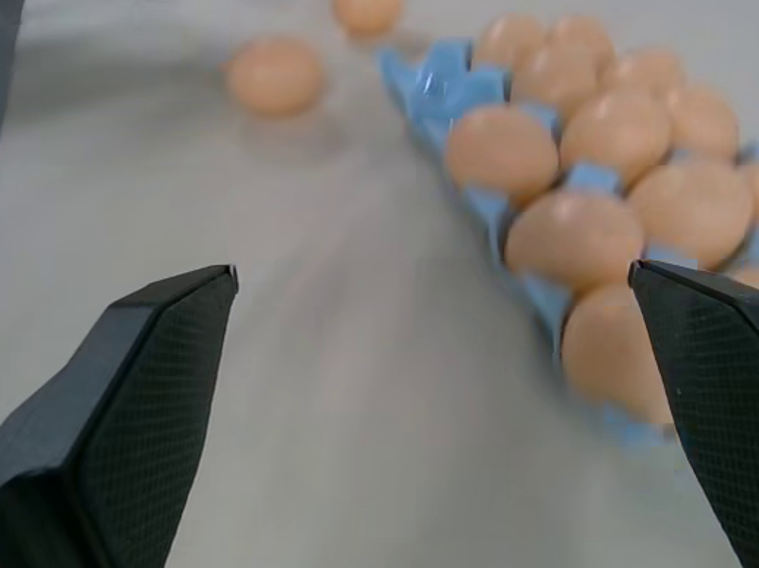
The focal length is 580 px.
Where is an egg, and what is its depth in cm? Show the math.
Location: (695, 205)
Endpoints: (642, 181), (746, 231)
Span in pixels = sqrt((746 - 642)**2 + (231 - 181)**2) = 115 px
True span ~ 3.9 cm
Distance from the camera = focal length * true span / span in pixels = 580 * 3.9 / 115 = 19.7 cm
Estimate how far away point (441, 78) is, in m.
0.300
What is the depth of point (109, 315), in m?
0.072
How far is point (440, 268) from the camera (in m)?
0.232
